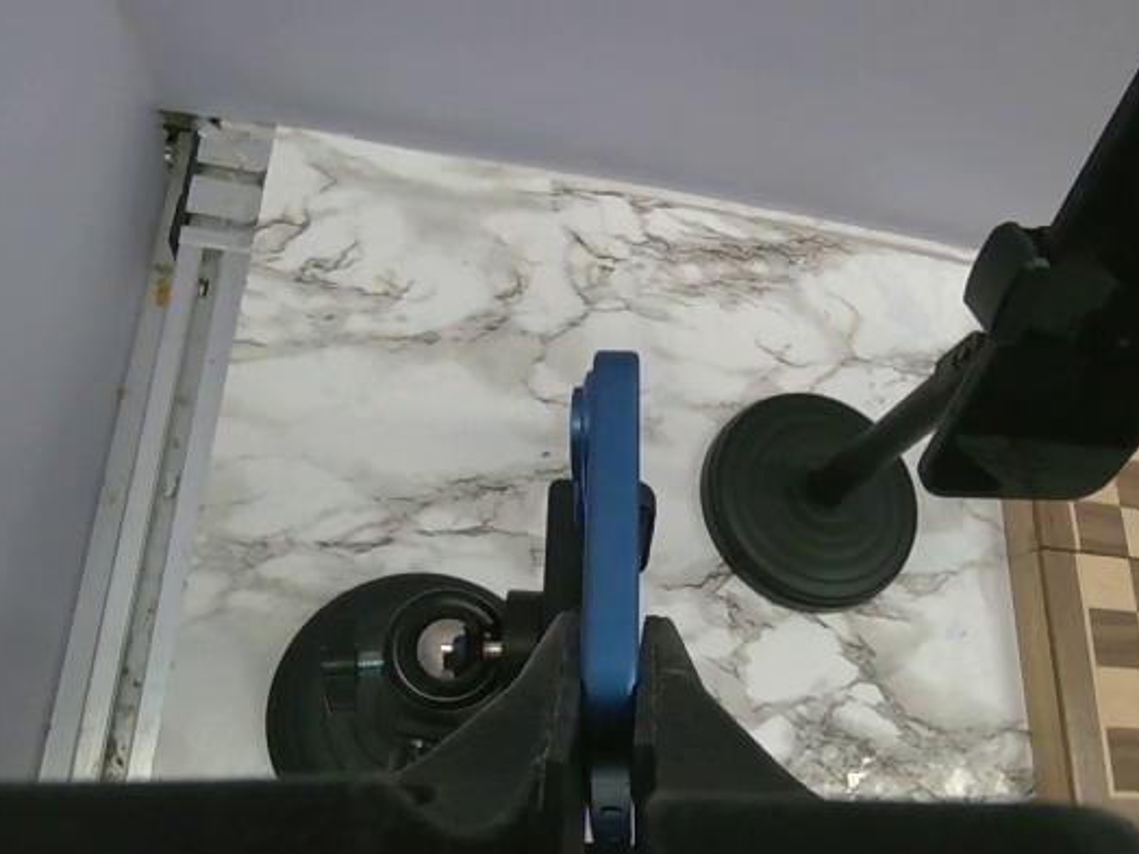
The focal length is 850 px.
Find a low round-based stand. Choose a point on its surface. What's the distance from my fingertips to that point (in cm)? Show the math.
Where the fingertips would meet: at (619, 639), depth ≈ 14.9 cm
Low round-based stand: at (807, 490), depth ≈ 41.1 cm
Forward = object depth − fingertip depth = 41.1 − 14.9 = 26.2 cm
Right of the fingertips ≈ 7.9 cm
Down from the fingertips ≈ -3.9 cm
Total distance = √(forward² + right² + down²) = √(26.2² + 7.9² + (-3.9)²) = 27.6 cm
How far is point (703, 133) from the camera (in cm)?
43.9
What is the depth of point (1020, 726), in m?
0.424
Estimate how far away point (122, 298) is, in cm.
37.2
